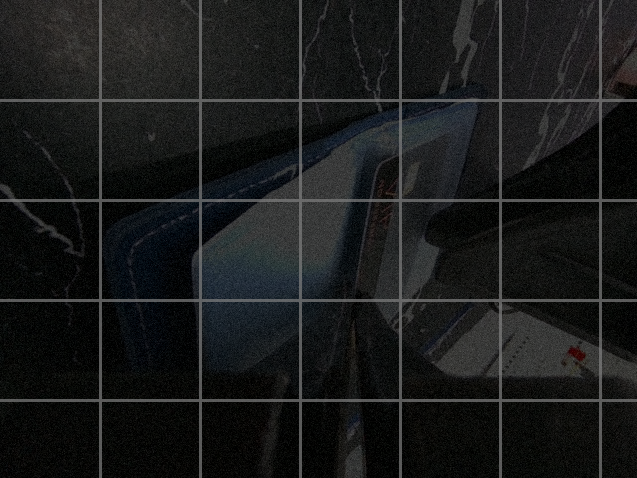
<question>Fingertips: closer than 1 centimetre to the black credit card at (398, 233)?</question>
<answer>no</answer>
